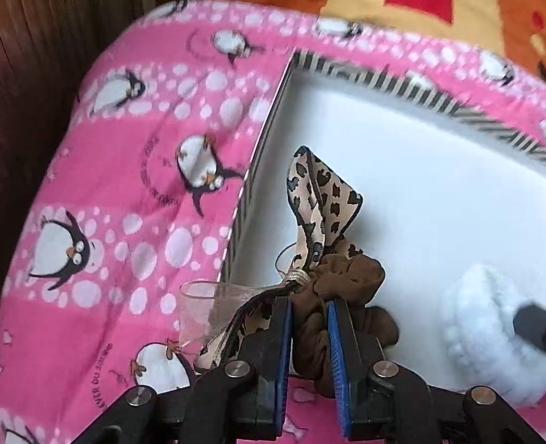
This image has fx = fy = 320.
distance camera to point (322, 172)	160 millimetres
brown scrunchie position in the image	(343, 288)
point (258, 434) depth estimate	64 millimetres
